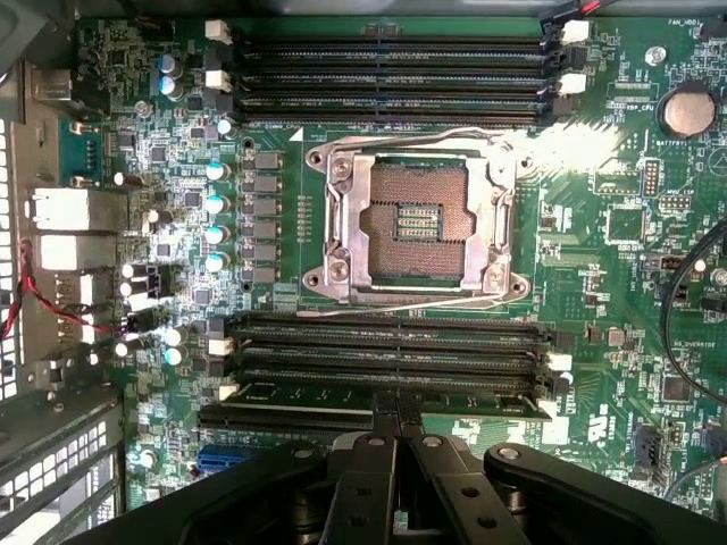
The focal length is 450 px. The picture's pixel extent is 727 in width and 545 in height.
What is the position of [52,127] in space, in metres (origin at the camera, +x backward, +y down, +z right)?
(-0.195, -0.066, -0.137)

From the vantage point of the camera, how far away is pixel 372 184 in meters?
0.201

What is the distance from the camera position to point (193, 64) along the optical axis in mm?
205

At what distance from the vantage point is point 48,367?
0.635 feet

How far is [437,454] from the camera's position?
0.340 feet

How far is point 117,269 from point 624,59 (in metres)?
0.250

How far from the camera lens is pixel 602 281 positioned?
0.199 meters

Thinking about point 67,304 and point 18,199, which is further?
point 67,304

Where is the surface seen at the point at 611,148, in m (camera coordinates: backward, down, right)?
(-0.194, -0.057, 0.109)

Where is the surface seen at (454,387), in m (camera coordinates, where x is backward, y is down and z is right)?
(-0.206, 0.051, 0.043)

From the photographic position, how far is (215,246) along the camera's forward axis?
211 mm

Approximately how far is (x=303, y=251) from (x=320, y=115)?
0.202 feet

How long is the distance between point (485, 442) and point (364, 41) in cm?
19.1

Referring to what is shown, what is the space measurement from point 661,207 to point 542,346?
8.1 centimetres

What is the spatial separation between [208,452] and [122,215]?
120mm

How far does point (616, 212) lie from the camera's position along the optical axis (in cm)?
19.6

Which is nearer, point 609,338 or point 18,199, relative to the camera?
point 18,199

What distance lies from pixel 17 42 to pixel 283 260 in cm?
12.5

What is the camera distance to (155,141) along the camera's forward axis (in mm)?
209

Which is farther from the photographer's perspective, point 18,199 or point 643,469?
point 643,469

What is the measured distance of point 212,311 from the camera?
215 millimetres
